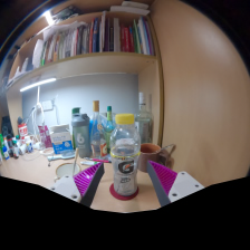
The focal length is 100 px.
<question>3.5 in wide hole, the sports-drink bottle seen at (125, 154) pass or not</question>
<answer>Yes</answer>
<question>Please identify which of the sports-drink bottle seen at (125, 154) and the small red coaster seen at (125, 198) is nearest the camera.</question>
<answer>The sports-drink bottle, it seems.</answer>
